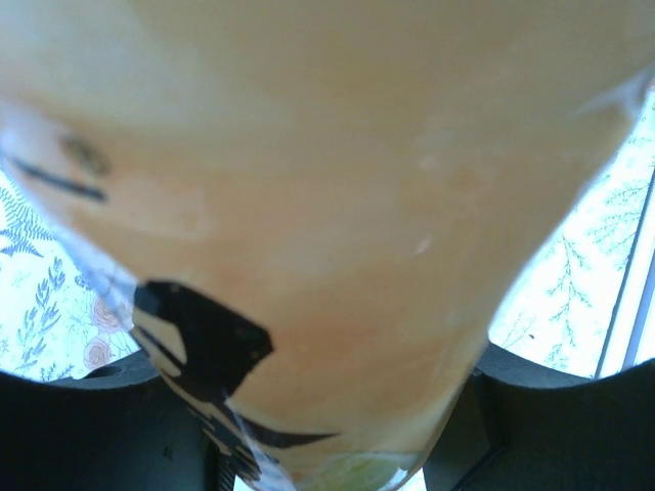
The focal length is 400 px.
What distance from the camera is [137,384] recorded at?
2.43 inches

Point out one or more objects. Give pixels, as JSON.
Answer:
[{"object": "amber bottle", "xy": [328, 206]}]

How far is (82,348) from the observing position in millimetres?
350

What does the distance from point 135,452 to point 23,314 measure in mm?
396

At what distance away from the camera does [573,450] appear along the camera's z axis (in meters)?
0.048

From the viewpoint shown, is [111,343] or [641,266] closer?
[641,266]

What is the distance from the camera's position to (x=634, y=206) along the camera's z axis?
0.294 meters

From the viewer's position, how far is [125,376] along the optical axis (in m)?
0.066

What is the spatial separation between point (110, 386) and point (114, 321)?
0.330 m

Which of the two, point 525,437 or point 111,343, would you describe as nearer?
point 525,437

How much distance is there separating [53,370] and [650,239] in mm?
495

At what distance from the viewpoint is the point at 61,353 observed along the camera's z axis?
353mm

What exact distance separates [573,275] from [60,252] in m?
0.436

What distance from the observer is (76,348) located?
1.151 feet

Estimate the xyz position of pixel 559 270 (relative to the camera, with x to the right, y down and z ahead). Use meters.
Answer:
(0.175, 0.018, 0.296)

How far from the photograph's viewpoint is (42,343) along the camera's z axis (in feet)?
1.173

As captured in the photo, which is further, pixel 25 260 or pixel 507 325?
pixel 25 260

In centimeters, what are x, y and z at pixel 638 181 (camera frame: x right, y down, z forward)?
(23.5, -4.8, 29.6)
